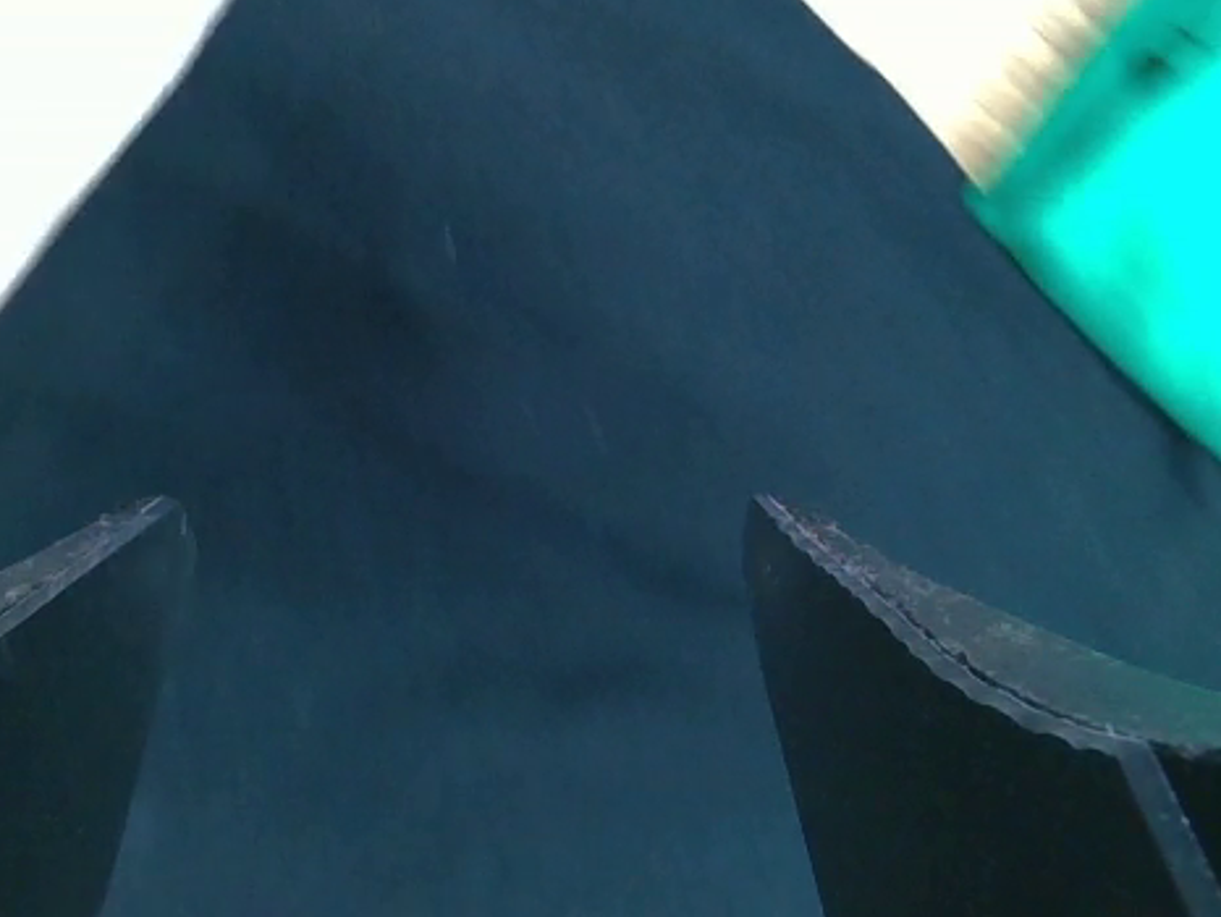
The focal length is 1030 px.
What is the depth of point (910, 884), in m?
0.09
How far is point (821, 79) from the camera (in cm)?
20.4
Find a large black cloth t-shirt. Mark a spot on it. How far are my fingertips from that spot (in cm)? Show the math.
Where the fingertips would meet: at (464, 519), depth: about 14.9 cm
Large black cloth t-shirt: at (525, 247), depth: about 19.6 cm
Forward = object depth - fingertip depth = 19.6 - 14.9 = 4.7 cm
Right of the fingertips: about 1.0 cm
Down from the fingertips: about -4.7 cm
Distance = sqrt(forward^2 + right^2 + down^2) = sqrt(4.7^2 + 1.0^2 + (-4.7)^2) = 6.7 cm
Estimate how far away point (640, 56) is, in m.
0.20
